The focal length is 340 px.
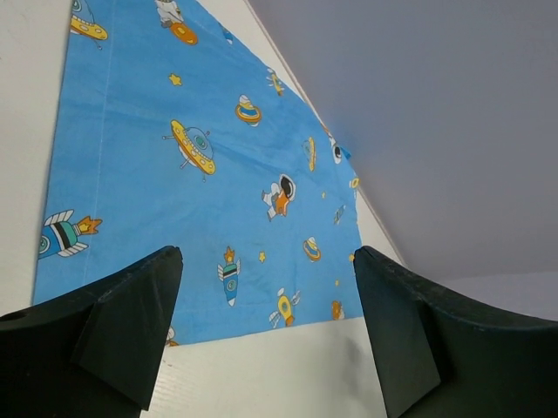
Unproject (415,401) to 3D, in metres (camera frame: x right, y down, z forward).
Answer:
(0.035, 0.049, 0.087)

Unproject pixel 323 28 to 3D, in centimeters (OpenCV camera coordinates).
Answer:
(6.5, -28.4, 51.7)

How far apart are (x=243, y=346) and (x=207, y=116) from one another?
0.776 feet

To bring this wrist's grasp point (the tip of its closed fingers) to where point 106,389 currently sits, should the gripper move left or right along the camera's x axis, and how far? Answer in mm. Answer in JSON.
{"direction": "left", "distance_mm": 40}

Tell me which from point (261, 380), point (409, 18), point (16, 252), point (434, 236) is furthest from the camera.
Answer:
point (434, 236)

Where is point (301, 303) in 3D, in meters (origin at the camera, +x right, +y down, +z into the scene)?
(0.025, 0.114, 0.433)

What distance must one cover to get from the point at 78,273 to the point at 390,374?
0.645 ft

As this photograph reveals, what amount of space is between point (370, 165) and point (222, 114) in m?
0.423

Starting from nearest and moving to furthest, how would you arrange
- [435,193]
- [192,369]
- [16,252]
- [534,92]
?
[16,252], [192,369], [534,92], [435,193]

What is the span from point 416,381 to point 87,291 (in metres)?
0.091

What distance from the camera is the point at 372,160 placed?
0.707m

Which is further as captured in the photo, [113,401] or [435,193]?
[435,193]

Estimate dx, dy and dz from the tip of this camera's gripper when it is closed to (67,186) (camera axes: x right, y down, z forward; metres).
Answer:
(-0.135, -0.034, 0.072)

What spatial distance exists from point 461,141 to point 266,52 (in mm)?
391

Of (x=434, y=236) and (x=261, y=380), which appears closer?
(x=261, y=380)

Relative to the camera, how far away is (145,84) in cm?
29.6

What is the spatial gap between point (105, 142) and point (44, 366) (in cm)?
22.1

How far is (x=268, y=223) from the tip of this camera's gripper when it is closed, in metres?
0.259

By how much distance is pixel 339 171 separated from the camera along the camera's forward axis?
644 mm

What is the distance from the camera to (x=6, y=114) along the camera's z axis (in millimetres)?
201

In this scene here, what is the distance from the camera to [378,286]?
0.118 m

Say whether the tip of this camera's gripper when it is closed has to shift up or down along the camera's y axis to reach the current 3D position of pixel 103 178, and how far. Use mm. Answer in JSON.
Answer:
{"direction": "up", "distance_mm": 42}

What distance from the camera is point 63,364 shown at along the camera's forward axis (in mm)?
71

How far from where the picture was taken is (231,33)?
0.441 m

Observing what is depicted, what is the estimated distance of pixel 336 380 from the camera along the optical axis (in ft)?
1.542

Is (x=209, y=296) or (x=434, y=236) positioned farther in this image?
(x=434, y=236)

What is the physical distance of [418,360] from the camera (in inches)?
3.36
